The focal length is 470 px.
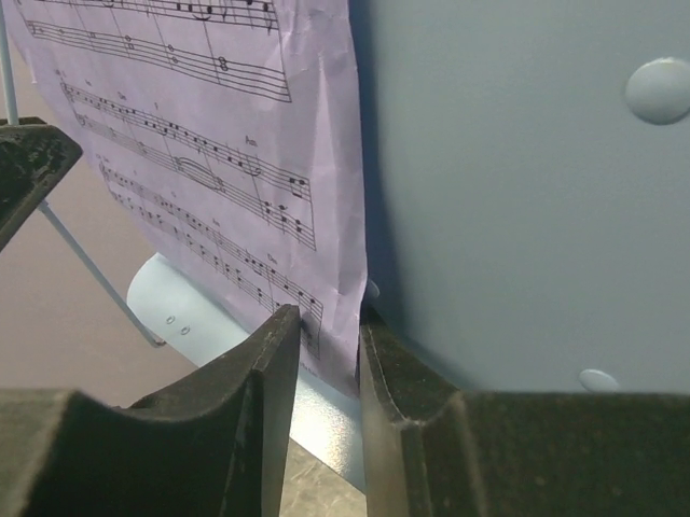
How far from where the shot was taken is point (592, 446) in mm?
31

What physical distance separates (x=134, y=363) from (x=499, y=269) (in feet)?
2.228

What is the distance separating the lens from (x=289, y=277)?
5.54 inches

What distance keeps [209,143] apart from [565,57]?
99mm

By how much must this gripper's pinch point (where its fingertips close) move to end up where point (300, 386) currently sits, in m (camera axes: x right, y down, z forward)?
(-0.011, 0.030, 0.026)

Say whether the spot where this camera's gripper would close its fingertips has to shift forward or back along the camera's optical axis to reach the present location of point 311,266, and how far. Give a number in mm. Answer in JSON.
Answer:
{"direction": "back", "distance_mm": 23}

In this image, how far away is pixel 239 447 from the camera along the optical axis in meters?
0.069

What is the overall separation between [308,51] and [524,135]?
4.2 cm

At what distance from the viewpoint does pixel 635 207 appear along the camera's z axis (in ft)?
0.227

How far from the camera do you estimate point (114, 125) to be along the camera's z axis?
184 millimetres

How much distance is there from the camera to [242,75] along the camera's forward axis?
105 millimetres

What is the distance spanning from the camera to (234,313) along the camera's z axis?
202 millimetres

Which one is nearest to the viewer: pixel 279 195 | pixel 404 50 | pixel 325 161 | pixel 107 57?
pixel 404 50

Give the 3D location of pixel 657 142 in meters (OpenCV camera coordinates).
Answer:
(0.042, -0.016, 0.063)

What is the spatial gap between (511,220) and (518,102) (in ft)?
0.072

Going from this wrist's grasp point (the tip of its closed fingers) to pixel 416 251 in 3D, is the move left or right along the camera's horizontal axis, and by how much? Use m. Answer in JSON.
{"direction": "right", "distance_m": 0.022}

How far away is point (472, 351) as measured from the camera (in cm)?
11.6

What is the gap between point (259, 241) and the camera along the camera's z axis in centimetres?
14.5

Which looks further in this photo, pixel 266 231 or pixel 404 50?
pixel 266 231

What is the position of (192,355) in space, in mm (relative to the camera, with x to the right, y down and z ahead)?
(-68, 43, 208)

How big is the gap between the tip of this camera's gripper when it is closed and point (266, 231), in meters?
0.033

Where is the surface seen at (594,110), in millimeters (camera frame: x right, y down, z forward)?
(35, -21, 65)

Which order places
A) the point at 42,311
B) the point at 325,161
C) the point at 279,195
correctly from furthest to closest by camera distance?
the point at 42,311
the point at 279,195
the point at 325,161

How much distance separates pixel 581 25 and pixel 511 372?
77 mm

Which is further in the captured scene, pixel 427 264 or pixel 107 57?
pixel 107 57

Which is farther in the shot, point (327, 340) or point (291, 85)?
point (327, 340)

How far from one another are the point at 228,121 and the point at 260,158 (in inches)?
0.54
